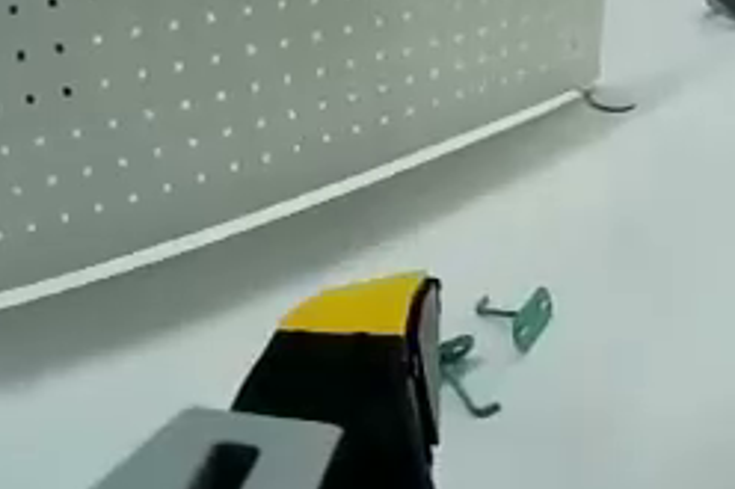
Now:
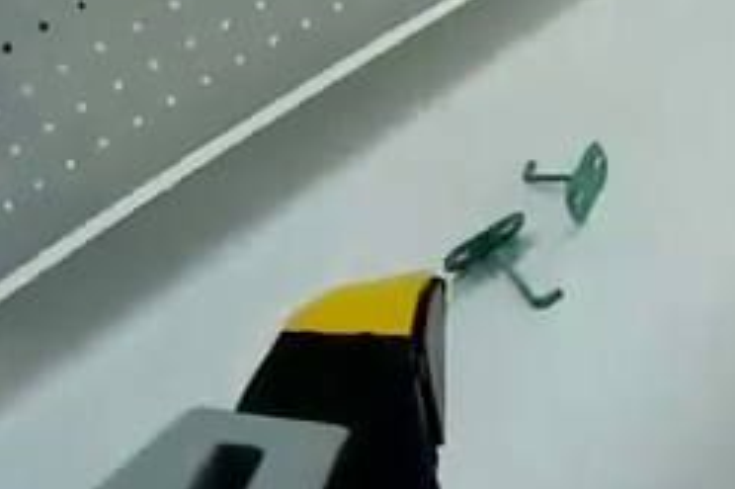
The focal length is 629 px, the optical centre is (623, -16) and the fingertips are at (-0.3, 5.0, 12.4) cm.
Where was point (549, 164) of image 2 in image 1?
[500, 301]
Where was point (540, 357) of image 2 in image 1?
[479, 457]
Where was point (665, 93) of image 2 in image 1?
[614, 253]
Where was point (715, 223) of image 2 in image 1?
[650, 366]
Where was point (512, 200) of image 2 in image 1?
[464, 326]
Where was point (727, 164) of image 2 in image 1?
[666, 318]
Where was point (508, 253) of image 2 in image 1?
[456, 368]
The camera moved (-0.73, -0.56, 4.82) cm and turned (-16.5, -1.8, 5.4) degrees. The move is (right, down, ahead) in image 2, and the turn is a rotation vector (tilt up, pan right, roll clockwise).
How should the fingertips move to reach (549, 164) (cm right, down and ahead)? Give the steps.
Same point in image 1: (500, 301)
Lens distortion: too large to triangulate
Depth by eye ≈ 32.4 cm
Right of the camera ≈ -3.9 cm
Down from the camera ≈ 9.6 cm
From the fingertips = (right, down, depth) - fingertips = (-3.9, 9.6, 32.4) - (-0.3, 5.0, 12.4) = (-3.6, 4.6, 20.0) cm
If I closed now, would that point be between the fingertips? no
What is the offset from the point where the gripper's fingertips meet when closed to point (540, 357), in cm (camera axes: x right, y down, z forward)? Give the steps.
Same point in image 1: (479, 457)
Lens distortion: too large to triangulate
Depth by eye ≈ 22.4 cm
Right of the camera ≈ -3.4 cm
Down from the camera ≈ 15.3 cm
From the fingertips = (right, down, depth) - fingertips = (-3.4, 15.3, 22.4) - (-0.3, 5.0, 12.4) = (-3.1, 10.3, 10.0) cm
If I closed now, would that point be between the fingertips? no
